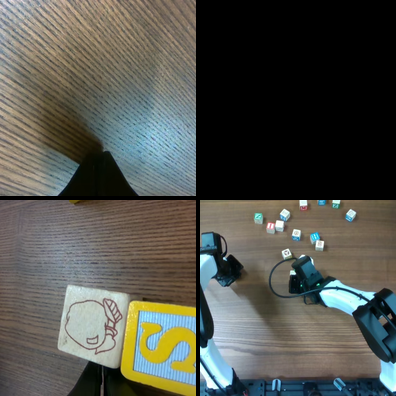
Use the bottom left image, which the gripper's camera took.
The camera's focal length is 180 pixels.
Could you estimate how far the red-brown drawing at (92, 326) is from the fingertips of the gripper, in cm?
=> The Euclidean distance from the gripper fingertips to the red-brown drawing at (92, 326) is 3.2 cm.
